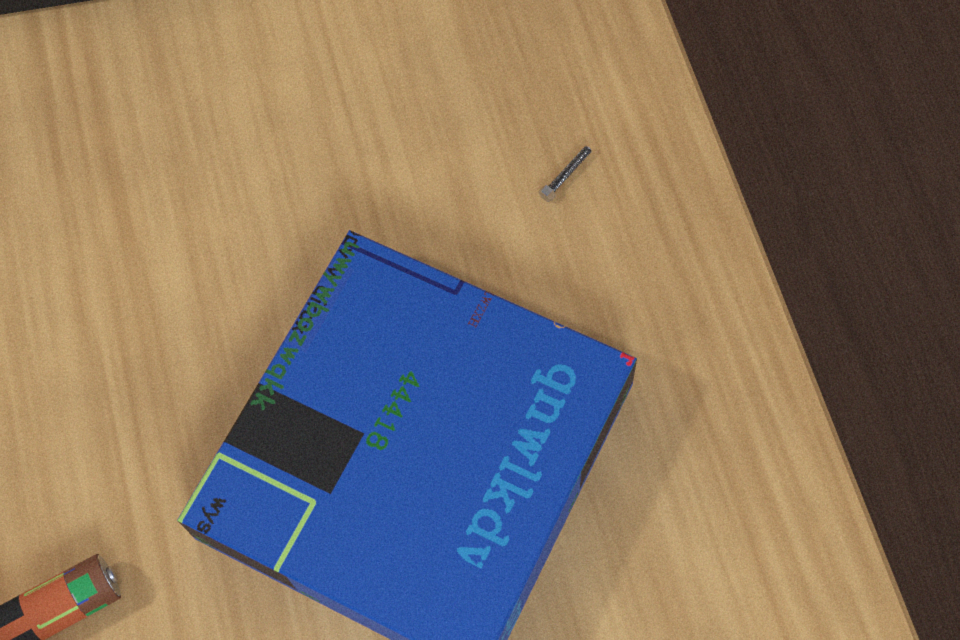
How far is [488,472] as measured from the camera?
15.05 inches

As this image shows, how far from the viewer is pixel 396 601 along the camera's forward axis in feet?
1.213

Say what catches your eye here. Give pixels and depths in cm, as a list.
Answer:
- bolt [564, 175]: 43.9 cm
- box [411, 449]: 38.6 cm

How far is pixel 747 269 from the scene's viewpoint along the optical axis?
0.428 meters

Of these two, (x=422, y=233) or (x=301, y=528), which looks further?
(x=422, y=233)

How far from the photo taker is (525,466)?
382mm

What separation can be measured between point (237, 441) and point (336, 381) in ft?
0.105

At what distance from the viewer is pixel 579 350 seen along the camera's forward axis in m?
0.395

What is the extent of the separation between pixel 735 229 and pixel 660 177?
0.095 feet

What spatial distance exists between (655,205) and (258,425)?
142 mm

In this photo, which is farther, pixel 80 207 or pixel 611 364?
pixel 80 207

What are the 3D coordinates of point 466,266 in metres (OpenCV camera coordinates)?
(-0.004, -0.016, 0.432)

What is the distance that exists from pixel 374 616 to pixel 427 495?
1.39 inches

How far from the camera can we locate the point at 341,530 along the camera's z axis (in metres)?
0.378

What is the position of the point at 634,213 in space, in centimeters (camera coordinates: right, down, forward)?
(4.8, -3.3, 43.7)

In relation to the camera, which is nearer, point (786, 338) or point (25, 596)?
point (25, 596)

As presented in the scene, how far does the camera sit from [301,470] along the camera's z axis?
38.5 centimetres

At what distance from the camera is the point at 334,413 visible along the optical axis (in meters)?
0.391
